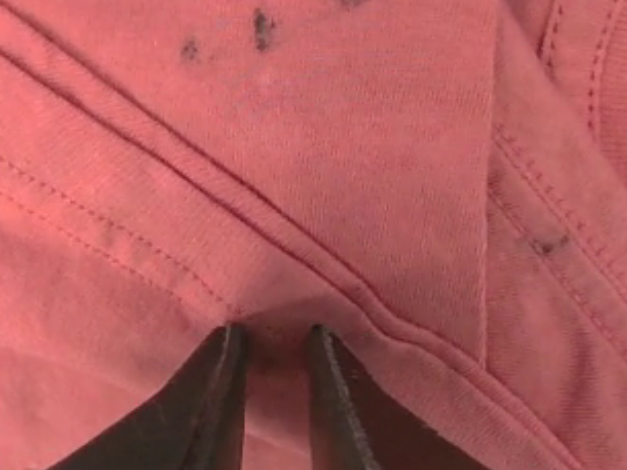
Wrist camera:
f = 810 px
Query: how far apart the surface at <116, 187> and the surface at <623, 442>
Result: 0.101 metres
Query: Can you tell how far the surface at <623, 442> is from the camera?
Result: 0.147 metres
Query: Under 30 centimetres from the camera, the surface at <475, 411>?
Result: yes
